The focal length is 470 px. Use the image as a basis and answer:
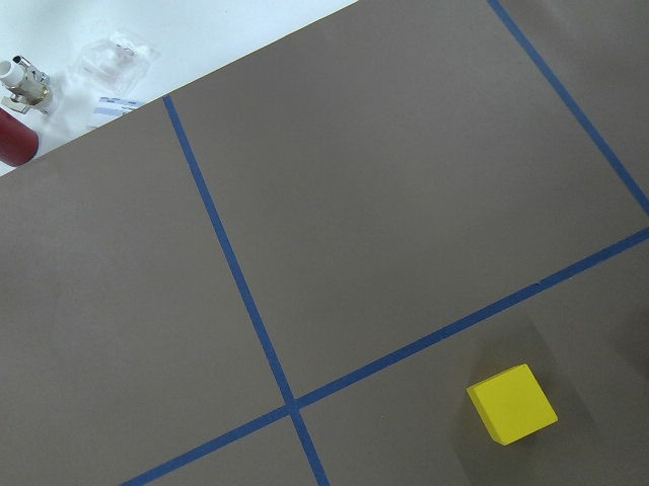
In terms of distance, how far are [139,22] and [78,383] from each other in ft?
1.832

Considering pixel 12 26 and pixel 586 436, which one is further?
pixel 12 26

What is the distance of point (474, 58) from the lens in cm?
54.1

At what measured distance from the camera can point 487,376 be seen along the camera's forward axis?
1.466 ft

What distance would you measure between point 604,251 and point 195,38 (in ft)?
2.063

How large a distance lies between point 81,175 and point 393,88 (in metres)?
0.390

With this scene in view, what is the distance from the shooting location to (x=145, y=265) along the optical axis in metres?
0.529

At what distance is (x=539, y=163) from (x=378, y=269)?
8.05 inches

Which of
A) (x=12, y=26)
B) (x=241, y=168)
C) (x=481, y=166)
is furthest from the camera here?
(x=12, y=26)

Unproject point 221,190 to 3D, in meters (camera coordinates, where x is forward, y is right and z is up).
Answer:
(0.540, -0.118, 0.062)

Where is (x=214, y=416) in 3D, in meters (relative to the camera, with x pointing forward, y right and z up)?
(0.472, -0.110, -0.173)

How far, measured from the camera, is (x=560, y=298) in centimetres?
45.7

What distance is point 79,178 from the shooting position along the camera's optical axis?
572mm

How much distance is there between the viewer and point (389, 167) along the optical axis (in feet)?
1.702

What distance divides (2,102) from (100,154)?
24.2 cm

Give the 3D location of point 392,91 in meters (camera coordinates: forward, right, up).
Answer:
(0.544, 0.079, 0.178)

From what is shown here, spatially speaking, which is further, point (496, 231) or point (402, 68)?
point (402, 68)

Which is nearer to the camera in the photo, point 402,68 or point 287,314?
point 287,314

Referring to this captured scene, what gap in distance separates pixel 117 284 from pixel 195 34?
16.43 inches

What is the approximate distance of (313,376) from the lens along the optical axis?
1.541 feet

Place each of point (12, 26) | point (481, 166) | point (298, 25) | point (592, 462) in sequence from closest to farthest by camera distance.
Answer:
point (592, 462) → point (481, 166) → point (298, 25) → point (12, 26)

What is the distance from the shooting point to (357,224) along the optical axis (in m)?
0.506

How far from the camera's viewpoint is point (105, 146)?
580 millimetres
